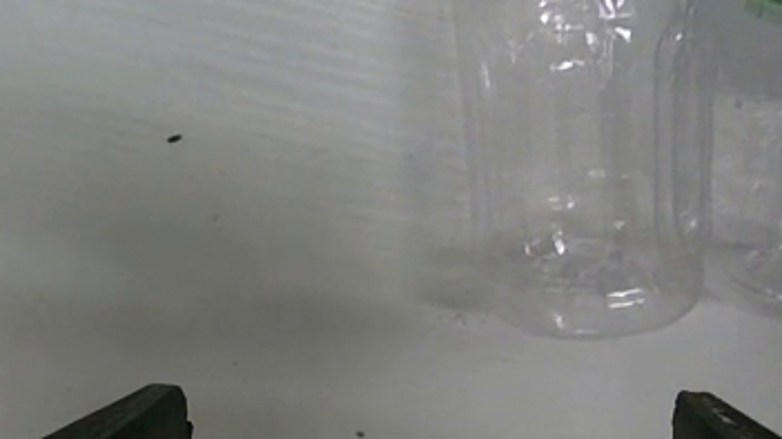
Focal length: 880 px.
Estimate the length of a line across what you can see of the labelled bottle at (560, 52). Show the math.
True size ~ 5.9 cm
Opposite edges: (460, 52), (707, 52)
Size in pixels = 707 - 460 = 247 px
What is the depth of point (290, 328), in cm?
27.0
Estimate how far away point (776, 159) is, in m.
0.223
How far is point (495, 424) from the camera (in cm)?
30.0
